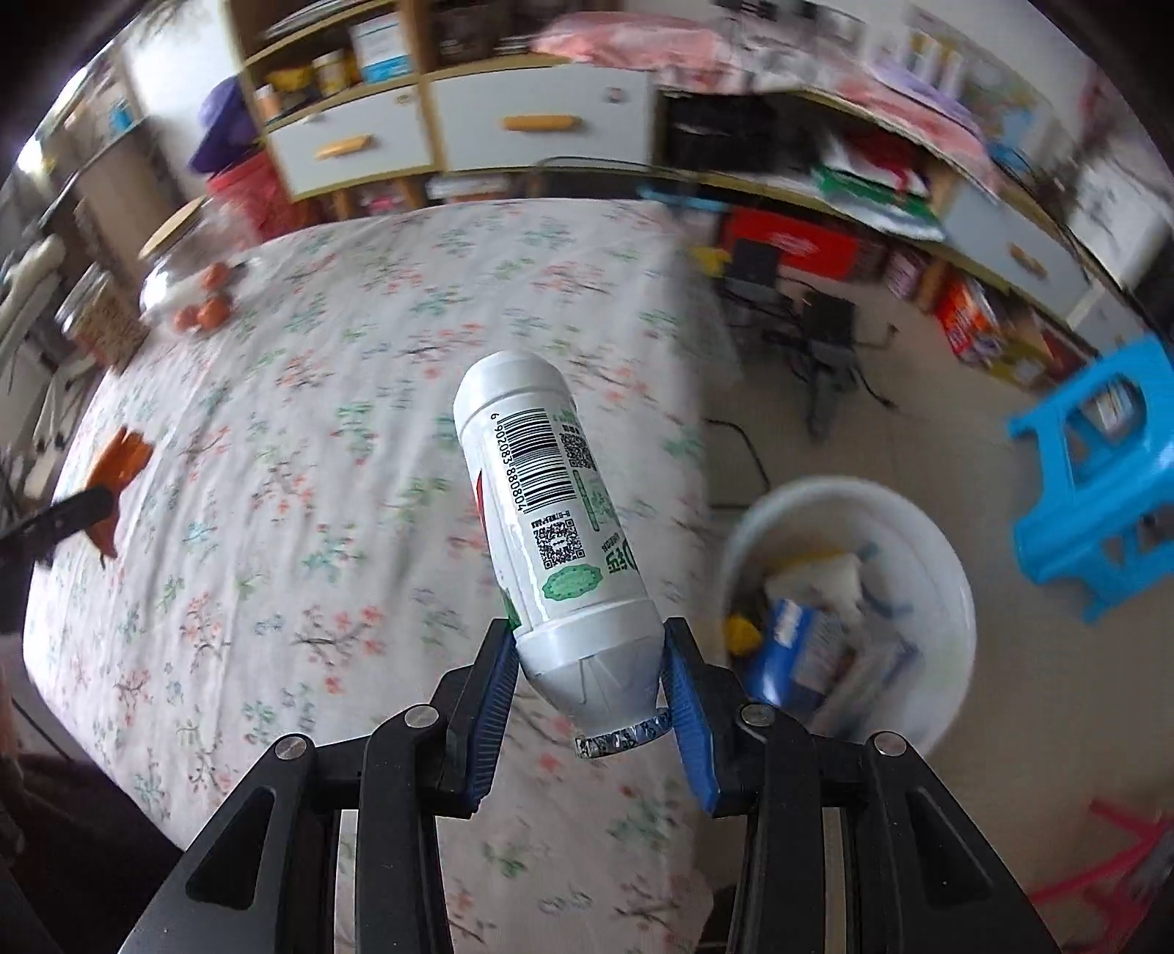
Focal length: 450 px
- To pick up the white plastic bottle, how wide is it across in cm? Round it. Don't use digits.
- Three centimetres
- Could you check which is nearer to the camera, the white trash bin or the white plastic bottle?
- The white plastic bottle
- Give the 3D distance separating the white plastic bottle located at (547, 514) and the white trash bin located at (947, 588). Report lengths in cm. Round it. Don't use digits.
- Twenty-eight centimetres
